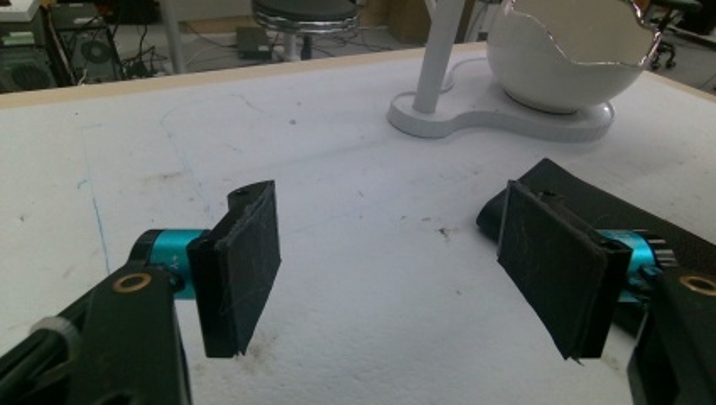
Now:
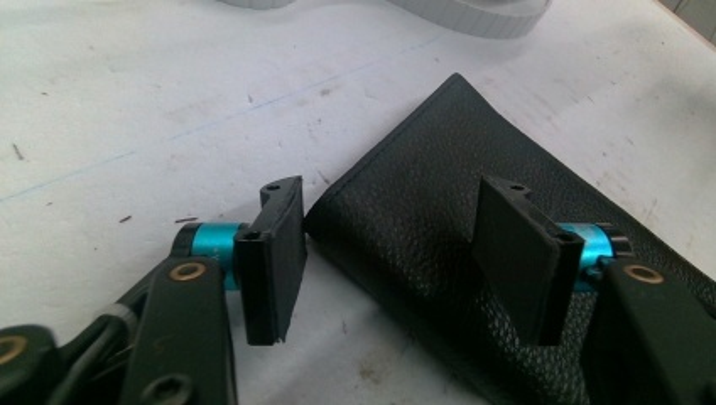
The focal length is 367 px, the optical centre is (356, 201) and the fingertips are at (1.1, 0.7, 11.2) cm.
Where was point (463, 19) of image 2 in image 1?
[550, 133]
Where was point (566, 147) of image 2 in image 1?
[637, 199]
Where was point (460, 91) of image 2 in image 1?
[552, 168]
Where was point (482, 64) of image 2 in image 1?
[567, 156]
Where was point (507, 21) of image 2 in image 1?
[581, 131]
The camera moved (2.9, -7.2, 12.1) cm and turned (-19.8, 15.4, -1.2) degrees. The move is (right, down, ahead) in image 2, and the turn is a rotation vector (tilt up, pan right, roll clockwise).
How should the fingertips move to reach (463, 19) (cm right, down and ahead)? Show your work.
In image 1: (550, 133)
Lens distortion: small
Corrected for the turn = (550, 133) rotated by (19.8, -15.4, 1.2) degrees = (455, 5)
Parallax in y = 5 - 19 = -14 px
Pixels from centre = 5 - 201 = -196 px
Depth = (focal length * move down - pixels from centre * move ahead) / parallax = (367 * (-7.2) - (-196) * 12.1) / (-14) = (-2642.4 - (-2371.6)) / (-14) = -270.8 / (-14) = 19.3 cm
Right of the camera = (x - centre x) * depth / focal length = (463 - 356) * 19.3 / 367 = 5.6 cm
Down from the camera = (y - centre y) * depth / focal length = (19 - 201) * 19.3 / 367 = -9.6 cm
From the fingertips = (right, down, depth) - fingertips = (5.6, -9.6, 19.3) - (1.1, 0.7, 11.2) = (4.5, -10.3, 8.1) cm
Between the fingers? no
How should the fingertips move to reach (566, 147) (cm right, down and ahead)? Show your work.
In image 1: (637, 199)
Lens distortion: small
Corrected for the turn = (637, 199) rotated by (19.8, -15.4, 1.2) degrees = (516, 81)
Parallax in y = 81 - 147 = -66 px
Pixels from centre = 81 - 201 = -120 px
Depth = (focal length * move down - pixels from centre * move ahead) / parallax = (367 * (-7.2) - (-120) * 12.1) / (-66) = (-2642.4 - (-1452)) / (-66) = -1190.4 / (-66) = 18.0 cm
Right of the camera = (x - centre x) * depth / focal length = (566 - 356) * 18.0 / 367 = 10.3 cm
Down from the camera = (y - centre y) * depth / focal length = (147 - 201) * 18.0 / 367 = -2.6 cm
From the fingertips = (right, down, depth) - fingertips = (10.3, -2.6, 18.0) - (1.1, 0.7, 11.2) = (9.2, -3.3, 6.8) cm
Between the fingers? no
